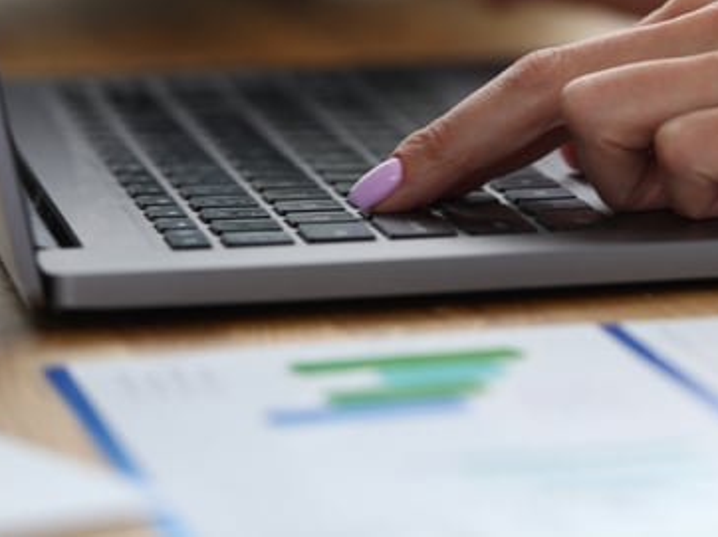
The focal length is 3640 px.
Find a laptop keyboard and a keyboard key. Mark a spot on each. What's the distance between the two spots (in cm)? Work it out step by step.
Laptop keyboard: at (292, 159), depth ≈ 93.9 cm
Keyboard key: at (490, 222), depth ≈ 85.5 cm
Gap in the image plane ≈ 5.7 cm
Depth gap = 93.9 - 85.5 = 8.4 cm
Total distance = √(gap in the image plane² + depth gap²) = √(5.7² + 8.4²) = 10.2 cm
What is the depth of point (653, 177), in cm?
86.3
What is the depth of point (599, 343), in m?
0.787
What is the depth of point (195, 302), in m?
0.810
